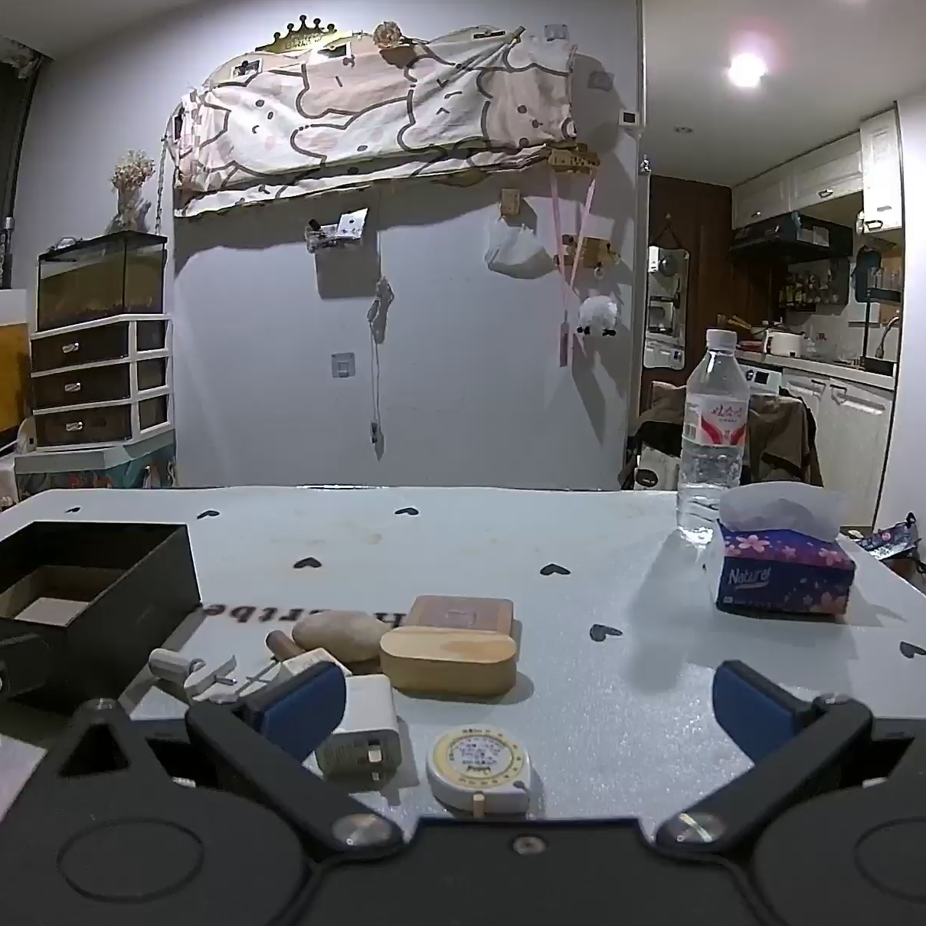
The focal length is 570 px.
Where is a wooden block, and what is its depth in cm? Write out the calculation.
Location: (421, 658)
Opposite edges: (382, 656), (516, 665)
Size in the image = sqrt((516 - 382)^2 + (665 - 656)^2) = 134 px
True size ≈ 8.2 cm
Distance = focal length * true size / size in the image = 570 * 8.2 / 134 = 34.9 cm
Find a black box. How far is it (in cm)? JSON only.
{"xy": [106, 596], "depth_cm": 28.0}
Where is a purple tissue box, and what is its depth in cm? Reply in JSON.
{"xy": [779, 568], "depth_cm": 42.9}
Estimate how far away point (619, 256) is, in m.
1.159
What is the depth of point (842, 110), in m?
1.503
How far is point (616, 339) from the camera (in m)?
1.230
